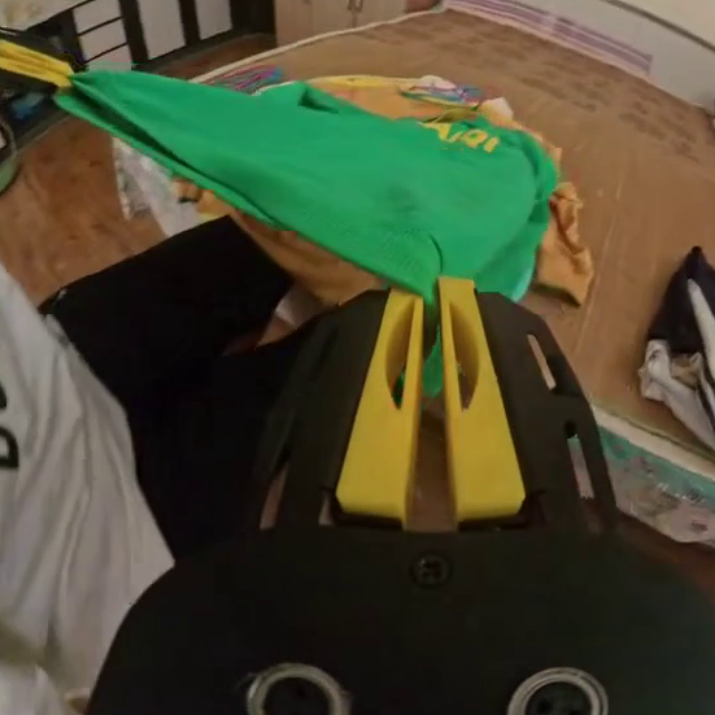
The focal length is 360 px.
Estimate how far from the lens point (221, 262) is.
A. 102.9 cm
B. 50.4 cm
B. 50.4 cm
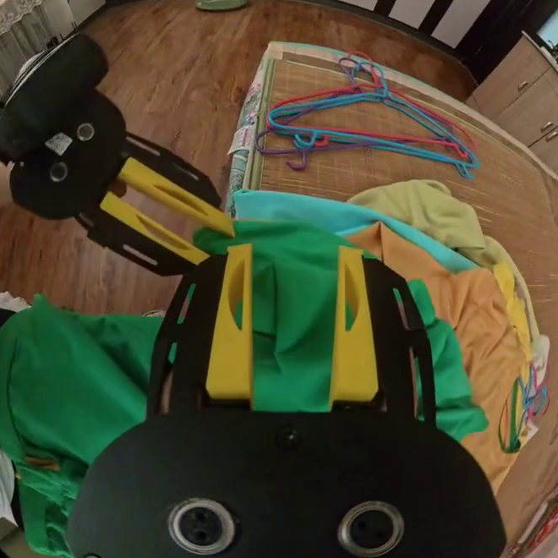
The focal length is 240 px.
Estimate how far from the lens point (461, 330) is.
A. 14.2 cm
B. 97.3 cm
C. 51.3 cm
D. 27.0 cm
D. 27.0 cm
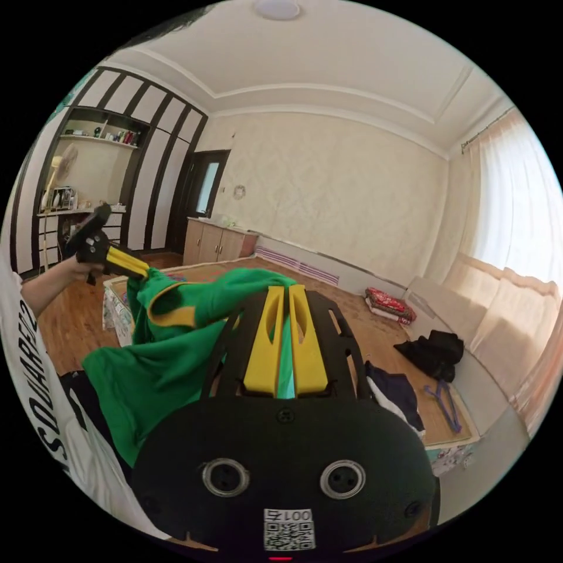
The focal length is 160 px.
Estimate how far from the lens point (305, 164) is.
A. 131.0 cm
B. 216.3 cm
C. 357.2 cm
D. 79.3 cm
B. 216.3 cm
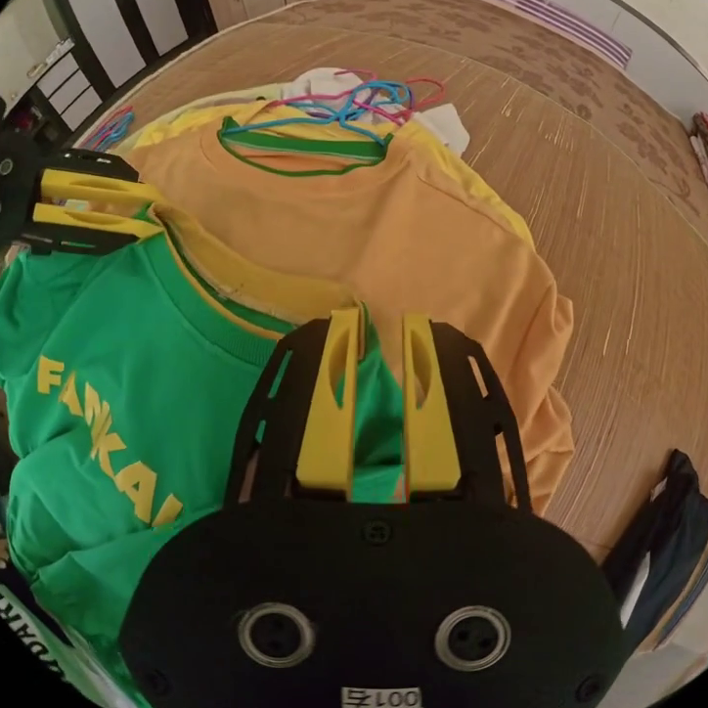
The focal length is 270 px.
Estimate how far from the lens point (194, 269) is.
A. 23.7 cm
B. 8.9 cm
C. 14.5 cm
A. 23.7 cm
